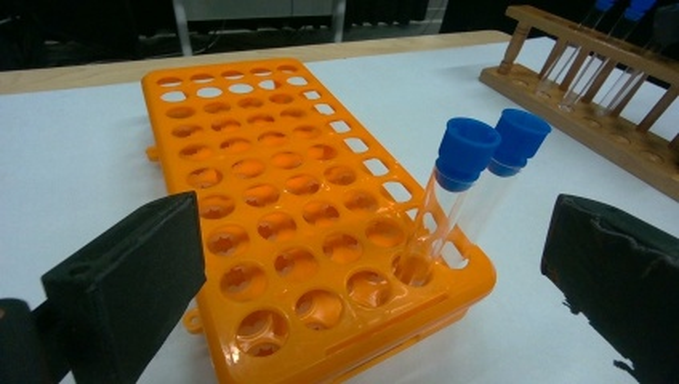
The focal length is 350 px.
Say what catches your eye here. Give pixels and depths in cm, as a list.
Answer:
- orange rack (265,175): 18.8 cm

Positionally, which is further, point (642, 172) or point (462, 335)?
point (642, 172)

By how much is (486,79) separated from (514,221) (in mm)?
237

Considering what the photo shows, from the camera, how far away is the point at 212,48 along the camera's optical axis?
184.0cm

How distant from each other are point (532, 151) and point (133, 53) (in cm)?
170.7

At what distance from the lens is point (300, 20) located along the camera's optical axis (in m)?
2.126

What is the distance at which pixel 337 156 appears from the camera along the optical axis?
0.208 m

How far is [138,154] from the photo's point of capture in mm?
260

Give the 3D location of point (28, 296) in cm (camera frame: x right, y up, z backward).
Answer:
(-15.6, -5.2, -17.3)

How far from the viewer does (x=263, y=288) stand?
13.9 cm

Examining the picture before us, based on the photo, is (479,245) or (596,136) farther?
(596,136)

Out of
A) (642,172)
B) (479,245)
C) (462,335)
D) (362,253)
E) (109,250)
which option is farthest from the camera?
(642,172)

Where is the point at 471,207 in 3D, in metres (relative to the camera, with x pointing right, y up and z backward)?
(0.053, -0.006, -0.138)

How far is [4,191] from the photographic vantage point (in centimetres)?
22.1

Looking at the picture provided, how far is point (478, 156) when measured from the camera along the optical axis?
10.1 cm

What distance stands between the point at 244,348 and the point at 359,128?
15.5 cm

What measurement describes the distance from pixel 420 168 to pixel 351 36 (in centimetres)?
215.8

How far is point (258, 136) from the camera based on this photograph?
213 millimetres
